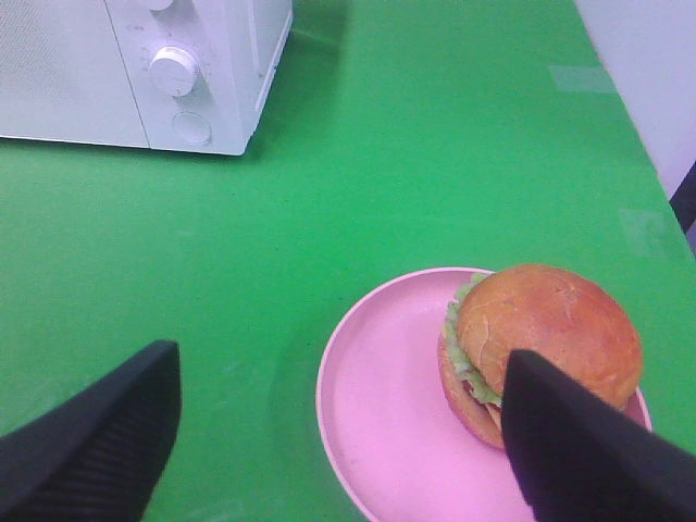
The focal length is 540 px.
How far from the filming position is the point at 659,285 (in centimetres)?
45.0

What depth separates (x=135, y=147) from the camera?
0.518 m

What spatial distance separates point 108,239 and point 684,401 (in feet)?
1.516

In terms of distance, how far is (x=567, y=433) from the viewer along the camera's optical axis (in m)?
0.099

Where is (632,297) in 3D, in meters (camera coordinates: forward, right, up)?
(0.441, 0.228, -0.045)

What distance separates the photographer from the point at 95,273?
445mm

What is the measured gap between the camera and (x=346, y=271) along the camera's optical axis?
45.1 cm

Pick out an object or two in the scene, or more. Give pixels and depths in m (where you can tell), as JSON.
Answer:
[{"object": "flat round pink plate", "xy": [402, 425], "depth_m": 0.366}, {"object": "burger", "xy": [541, 348]}]

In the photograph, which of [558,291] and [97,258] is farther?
[97,258]

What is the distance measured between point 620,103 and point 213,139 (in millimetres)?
445

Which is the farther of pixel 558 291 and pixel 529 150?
pixel 529 150

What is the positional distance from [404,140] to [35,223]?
1.155 ft

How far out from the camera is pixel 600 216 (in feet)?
1.637

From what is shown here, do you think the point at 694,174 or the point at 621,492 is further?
the point at 694,174

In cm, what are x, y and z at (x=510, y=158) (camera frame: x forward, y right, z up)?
(54.9, 16.3, 8.4)

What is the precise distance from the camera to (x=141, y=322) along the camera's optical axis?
416mm

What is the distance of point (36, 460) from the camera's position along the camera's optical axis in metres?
0.067

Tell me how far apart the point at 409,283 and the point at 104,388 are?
336mm
